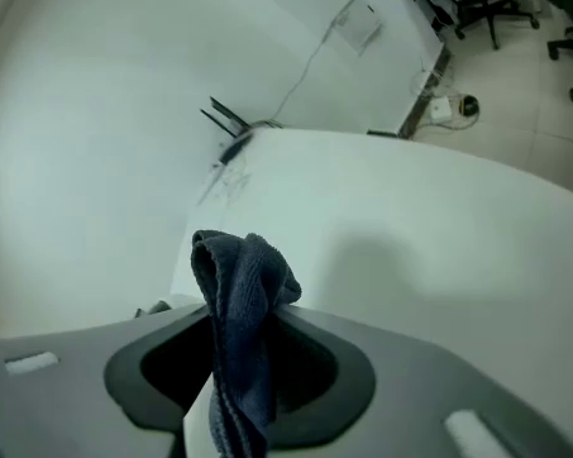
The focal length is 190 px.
**Question:** how far away is the cloth at (x=242, y=323) from pixel (x=195, y=46)
(in meters)
**Answer:** 1.09

**Question:** Less than 0.04 m from the camera: is that where the cloth at (x=242, y=323) is?
**Answer:** No.

**Question:** What depth does the camera see pixel (x=367, y=292) at? (in meters)
**Answer:** 0.13

**Question:** Answer this for the image: pixel (x=197, y=223) closer to the camera than pixel (x=285, y=206)?
**Answer:** No.

**Question:** What is the distance between the camera and pixel (x=195, y=46)? (in meters)
**Answer:** 0.59

**Question:** Give me the direct distance from pixel (x=263, y=62) to pixel (x=197, y=223). (in meters)
**Answer:** 0.79

**Question:** Where along the depth axis is pixel (x=204, y=263), counting from the camera? (in meters)
**Answer:** 0.10

